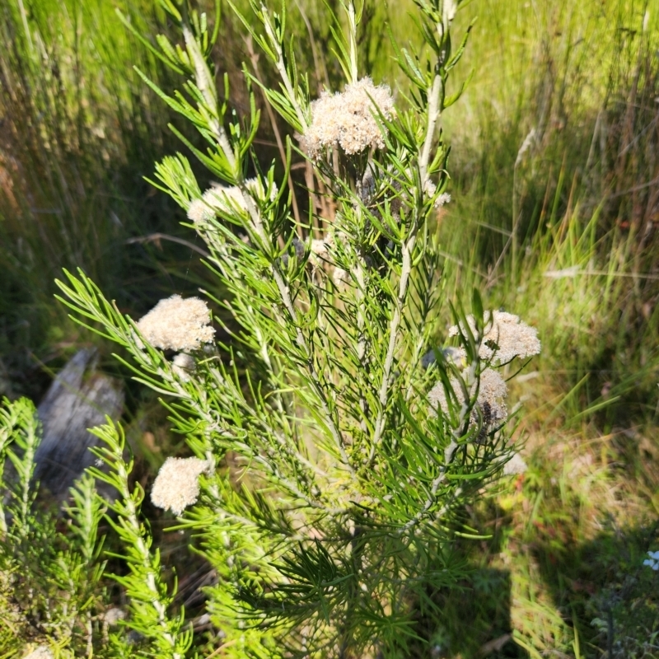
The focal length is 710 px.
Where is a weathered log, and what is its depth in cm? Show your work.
Location: (74, 421)
Opposite edges: (51, 492), (95, 350)
Apparent size = √((95 - 51)² + (492 - 350)²) = 149 px
True size ≈ 21.4 cm
Depth = focal length · true size / apparent size = 710 · 21.4 / 149 = 102.0 cm
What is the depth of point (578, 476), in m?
0.92
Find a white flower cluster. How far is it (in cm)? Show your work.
Location: (348, 119)
Opposite edges: (302, 146), (390, 93)
Apparent size = √((390 - 302)² + (146 - 93)²) = 103 px
True size ≈ 7.2 cm
Depth = focal length · true size / apparent size = 710 · 7.2 / 103 = 49.6 cm
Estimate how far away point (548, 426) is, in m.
0.98
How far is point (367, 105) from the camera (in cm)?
49.2
